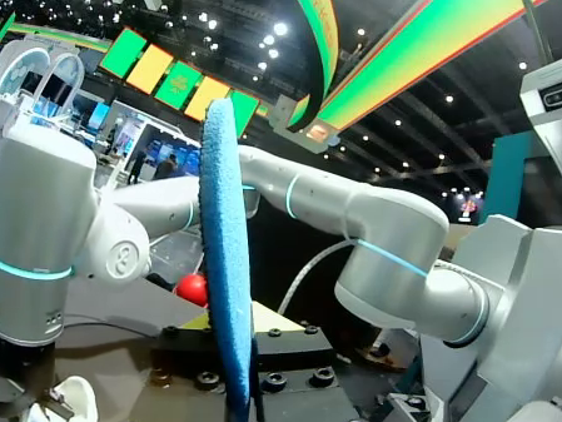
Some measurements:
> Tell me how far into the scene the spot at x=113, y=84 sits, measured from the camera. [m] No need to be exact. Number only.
6.0
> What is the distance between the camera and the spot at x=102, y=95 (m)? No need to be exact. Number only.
6.0
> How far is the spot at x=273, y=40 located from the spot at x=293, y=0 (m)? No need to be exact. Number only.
1.9
